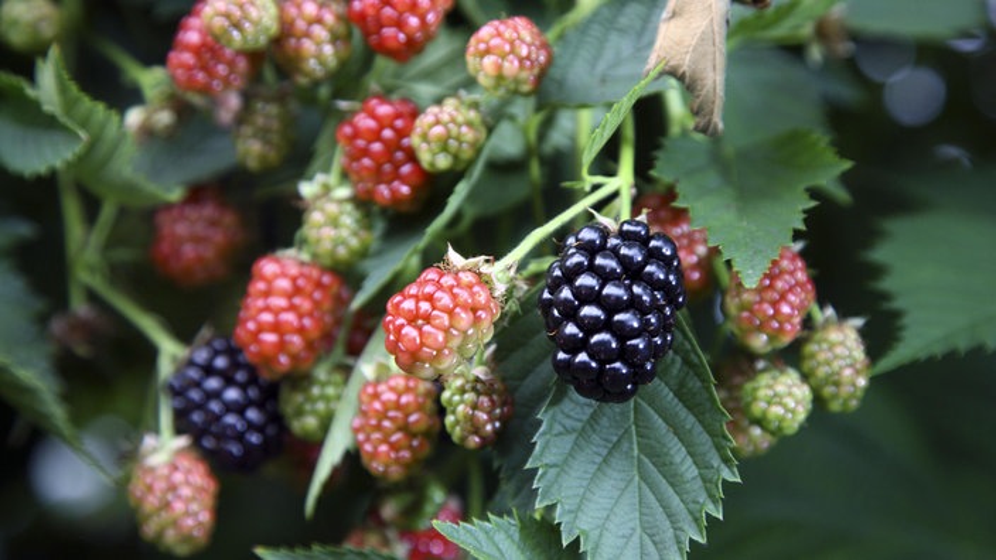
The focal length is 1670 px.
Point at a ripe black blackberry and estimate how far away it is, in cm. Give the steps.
Position in the image: (611, 307)
Opposite edges: (594, 399), (628, 219)
Span in pixels = √((628 - 594)² + (399 - 219)²) = 183 px
Real span ≈ 2.7 cm
Distance = focal length · real span / span in pixels = 1670 · 2.7 / 183 = 24.6 cm
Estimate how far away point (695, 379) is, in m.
0.254
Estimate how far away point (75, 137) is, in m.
0.289
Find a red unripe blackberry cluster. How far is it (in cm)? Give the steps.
Position in the image: (289, 314)
Opposite edges: (261, 374), (313, 265)
Span in pixels = √((313 - 261)² + (374 - 265)²) = 121 px
Real span ≈ 2.0 cm
Distance = focal length · real span / span in pixels = 1670 · 2.0 / 121 = 27.6 cm
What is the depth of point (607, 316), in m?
0.243
